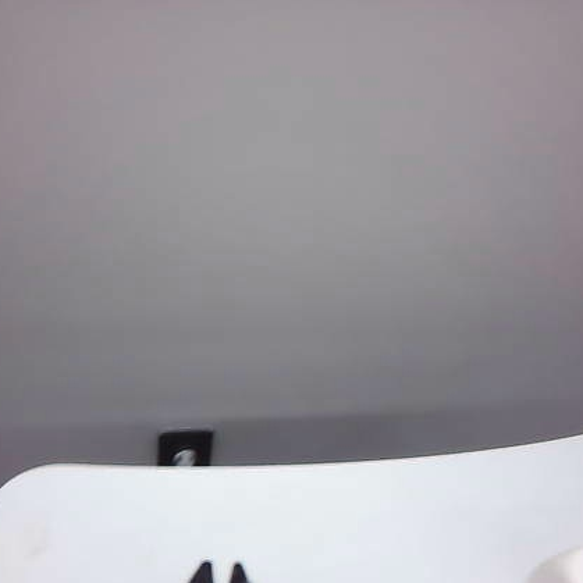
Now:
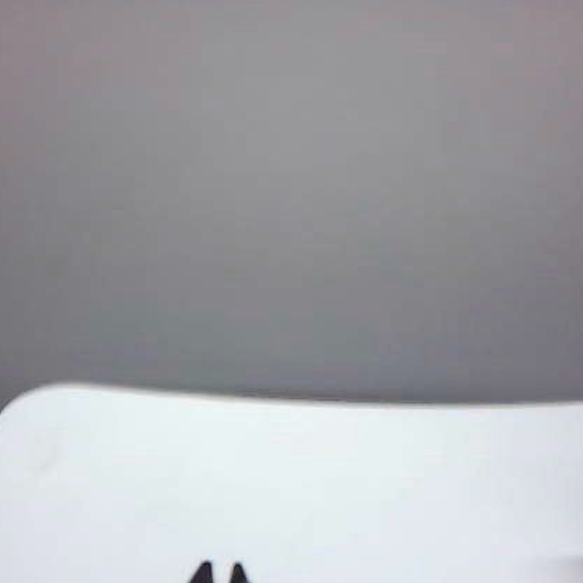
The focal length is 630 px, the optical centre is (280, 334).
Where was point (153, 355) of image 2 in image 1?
[134, 397]
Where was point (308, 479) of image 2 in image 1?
[273, 545]
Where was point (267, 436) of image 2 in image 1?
[237, 503]
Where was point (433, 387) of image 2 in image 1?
[400, 411]
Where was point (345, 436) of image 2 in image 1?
[308, 498]
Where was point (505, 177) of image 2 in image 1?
[457, 224]
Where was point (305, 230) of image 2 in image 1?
[272, 279]
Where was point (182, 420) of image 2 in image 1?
[160, 493]
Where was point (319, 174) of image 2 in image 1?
[282, 230]
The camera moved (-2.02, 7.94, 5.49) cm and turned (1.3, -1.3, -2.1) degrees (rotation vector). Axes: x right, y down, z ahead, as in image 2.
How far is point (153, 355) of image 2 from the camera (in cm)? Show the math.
In image 1: (134, 397)
Lens distortion: small
With the camera's turn undone = (134, 397) rotated by (-1.3, 1.3, 2.1) degrees = (146, 406)
Disparity in y = 406 - 355 = 51 px
Pixels from centre = 406 - 334 = 72 px
Depth = (focal length · move down - pixels from centre · move ahead) / disparity = (630 · 7.94 - 72 · 5.49) / 51 = (5002.2 - 395.28) / 51 = 4606.92 / 51 = 90.3 cm
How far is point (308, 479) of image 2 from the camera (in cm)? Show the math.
In image 1: (273, 545)
Lens distortion: small
With the camera's turn undone = (273, 545) rotated by (-1.3, 1.3, 2.1) degrees = (279, 561)
Disparity in y = 561 - 479 = 82 px
Pixels from centre = 561 - 334 = 227 px
Depth = (focal length · move down - pixels from centre · move ahead) / disparity = (630 · 7.94 - 227 · 5.49) / 82 = (5002.2 - 1246.23) / 82 = 3755.97 / 82 = 45.8 cm
